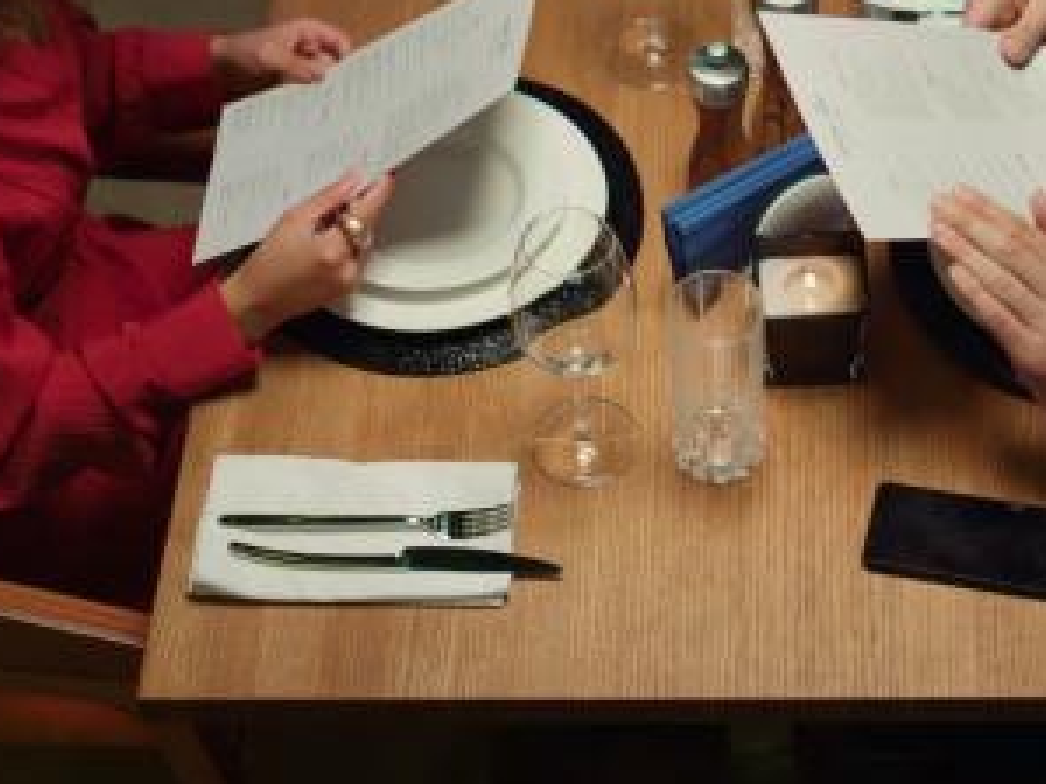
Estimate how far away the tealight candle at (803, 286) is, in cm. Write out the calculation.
Edge pixels: (758, 289), (861, 282)
True size across the line of sight: about 7.6 cm
Size in pixels = sqrt((861 - 758)^2 + (289 - 282)^2) = 103 px
Focal length: about 1980 px
Depth = focal length * true size / size in pixels = 1980 * 7.6 / 103 = 146.1 cm
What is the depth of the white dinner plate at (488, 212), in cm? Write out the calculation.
Edge pixels: (360, 324), (569, 115)
True size across the line of sight: about 23.3 cm
Size in pixels = sqrt((569 - 360)^2 + (324 - 115)^2) = 296 px
Depth = focal length * true size / size in pixels = 1980 * 23.3 / 296 = 155.9 cm
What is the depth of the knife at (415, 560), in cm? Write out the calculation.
Edge pixels: (229, 549), (558, 564)
True size across the line of sight: about 22.8 cm
Size in pixels = sqrt((558 - 229)^2 + (564 - 549)^2) = 329 px
Depth = focal length * true size / size in pixels = 1980 * 22.8 / 329 = 137.2 cm
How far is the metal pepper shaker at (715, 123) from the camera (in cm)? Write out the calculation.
Edge pixels: (715, 39), (717, 176)
True size across the line of sight: about 10.9 cm
Size in pixels = sqrt((717 - 715)^2 + (176 - 39)^2) = 137 px
Depth = focal length * true size / size in pixels = 1980 * 10.9 / 137 = 157.5 cm
